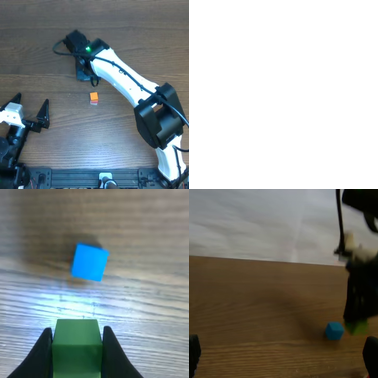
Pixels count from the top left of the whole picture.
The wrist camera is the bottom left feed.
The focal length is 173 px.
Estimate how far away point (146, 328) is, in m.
0.186
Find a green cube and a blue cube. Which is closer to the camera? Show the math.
Green cube: pixel (77, 341), depth ≈ 8.5 cm
Blue cube: pixel (89, 262), depth ≈ 14.0 cm
Compare the depths: 8.5 < 14.0
Closer to the camera: green cube
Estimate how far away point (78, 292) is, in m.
0.174
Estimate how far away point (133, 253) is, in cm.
16.4
